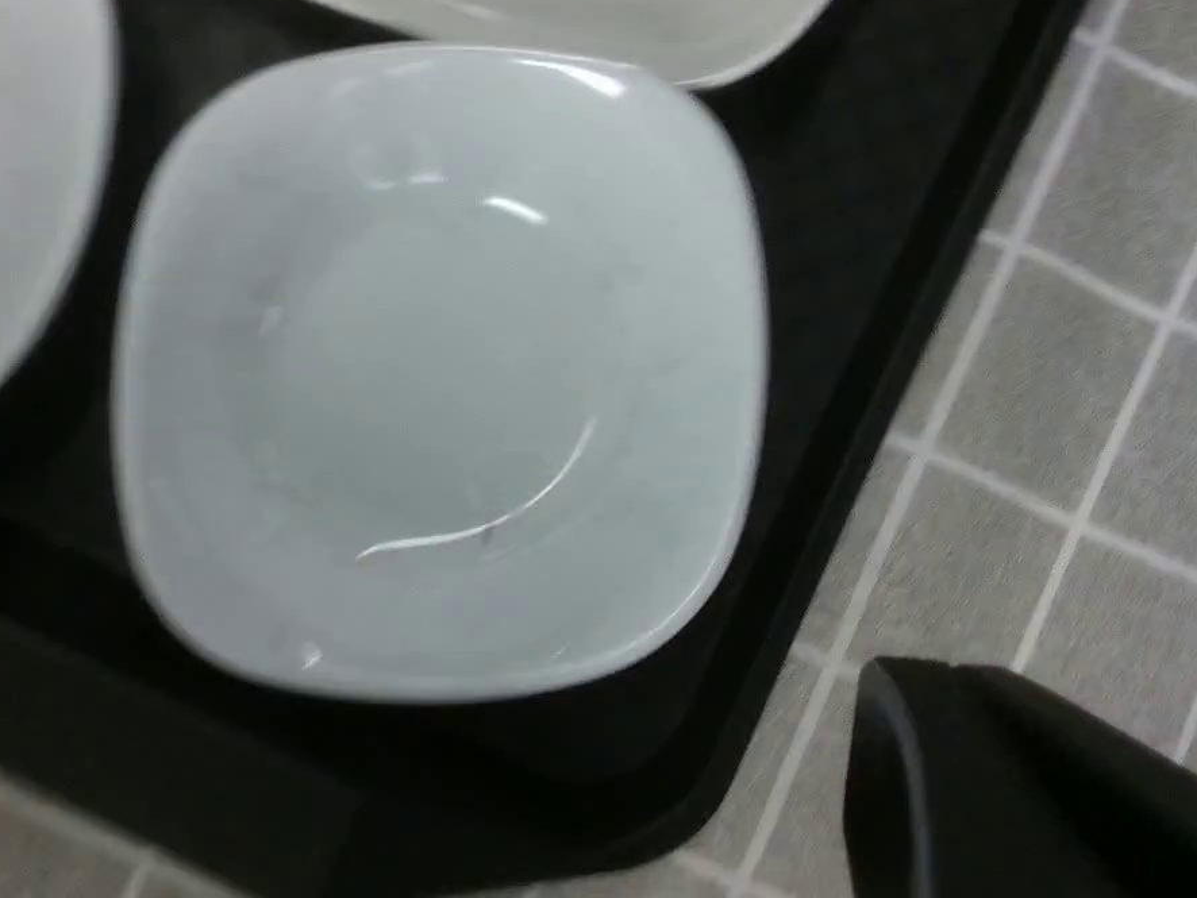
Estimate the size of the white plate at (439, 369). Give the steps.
Actual span ≈ 13.0 cm
Edges: (426, 699), (453, 46)
Span in pixels = √((453 - 426)² + (699 - 46)²) = 654 px
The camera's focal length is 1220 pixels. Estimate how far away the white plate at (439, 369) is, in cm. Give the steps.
Distance from the camera = focal length × actual span / span in pixels = 1220 × 13.0 / 654 = 24.3 cm
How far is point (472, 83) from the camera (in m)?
0.249
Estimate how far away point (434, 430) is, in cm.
25.9
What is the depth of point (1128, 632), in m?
0.261
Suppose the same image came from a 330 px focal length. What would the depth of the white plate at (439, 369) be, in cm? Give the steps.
Distance from the camera = focal length × actual span / span in pixels = 330 × 13.0 / 654 = 6.6 cm
